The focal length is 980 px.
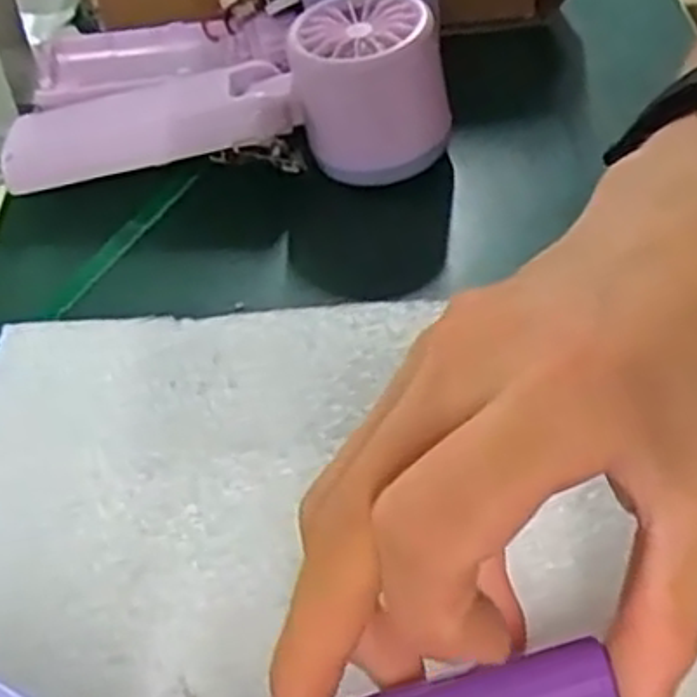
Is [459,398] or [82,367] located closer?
[459,398]

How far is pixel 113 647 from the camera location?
0.24 m

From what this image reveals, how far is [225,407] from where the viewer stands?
0.950ft

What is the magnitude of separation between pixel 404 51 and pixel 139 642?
20.9 cm

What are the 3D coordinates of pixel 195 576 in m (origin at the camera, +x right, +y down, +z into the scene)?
(-0.038, 0.058, 0.253)

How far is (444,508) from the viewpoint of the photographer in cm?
15.6

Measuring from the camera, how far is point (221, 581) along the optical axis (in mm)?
252

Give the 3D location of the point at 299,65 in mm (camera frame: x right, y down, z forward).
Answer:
(-17, -102, 350)

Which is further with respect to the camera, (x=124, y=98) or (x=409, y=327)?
(x=124, y=98)

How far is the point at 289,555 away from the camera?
10.01 inches

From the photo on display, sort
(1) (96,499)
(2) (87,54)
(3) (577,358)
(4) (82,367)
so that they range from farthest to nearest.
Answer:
(2) (87,54) > (4) (82,367) > (1) (96,499) > (3) (577,358)

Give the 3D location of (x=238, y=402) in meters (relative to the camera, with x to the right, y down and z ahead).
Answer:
(-0.032, 0.016, 0.290)

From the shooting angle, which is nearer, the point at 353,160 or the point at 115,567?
the point at 115,567

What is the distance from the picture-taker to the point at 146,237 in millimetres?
357

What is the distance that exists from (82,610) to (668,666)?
14.0 centimetres

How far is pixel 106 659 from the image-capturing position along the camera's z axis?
240 mm

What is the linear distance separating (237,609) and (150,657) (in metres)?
0.02

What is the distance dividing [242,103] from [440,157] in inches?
3.04

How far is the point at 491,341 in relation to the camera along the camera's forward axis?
18.2cm

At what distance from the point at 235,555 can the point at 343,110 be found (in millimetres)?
167

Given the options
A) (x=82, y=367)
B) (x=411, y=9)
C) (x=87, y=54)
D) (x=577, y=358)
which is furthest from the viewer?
(x=87, y=54)

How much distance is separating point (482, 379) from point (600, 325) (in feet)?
0.08

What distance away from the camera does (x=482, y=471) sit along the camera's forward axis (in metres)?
0.16
